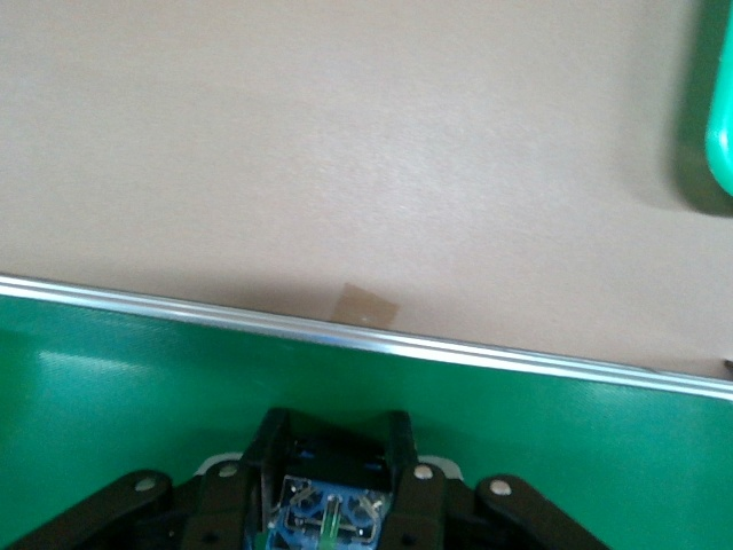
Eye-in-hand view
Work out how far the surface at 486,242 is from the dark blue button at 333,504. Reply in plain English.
distance from the surface at 486,242 to the dark blue button at 333,504 is roughly 14.1 centimetres
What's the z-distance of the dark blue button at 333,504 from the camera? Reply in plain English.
Measured from the camera, the dark blue button at 333,504 is 13.1 centimetres away.
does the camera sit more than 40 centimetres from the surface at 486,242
No
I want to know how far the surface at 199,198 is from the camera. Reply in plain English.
The camera depth at the surface at 199,198 is 21.5 centimetres.
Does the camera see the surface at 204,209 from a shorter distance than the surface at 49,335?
No
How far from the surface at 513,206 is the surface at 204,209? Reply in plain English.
Measured point to point, the surface at 204,209 and the surface at 513,206 are 15.2 centimetres apart.
